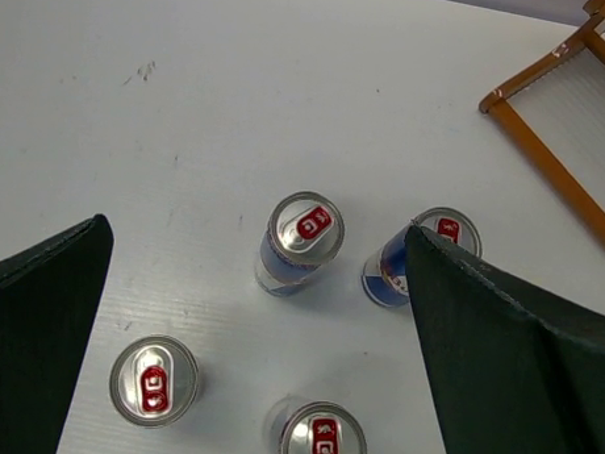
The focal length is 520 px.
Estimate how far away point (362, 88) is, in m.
0.553
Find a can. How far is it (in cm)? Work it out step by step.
Position in the image: (154, 379)
Endpoints: (124, 350), (184, 411)
Span in the image = √((184 - 124)² + (411 - 350)²) = 86 px
Actual span ≈ 5.0 cm
Depth = focal length · actual span / span in the image = 520 · 5.0 / 86 = 30.2 cm
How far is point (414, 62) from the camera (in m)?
0.574
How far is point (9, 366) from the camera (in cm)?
9.5
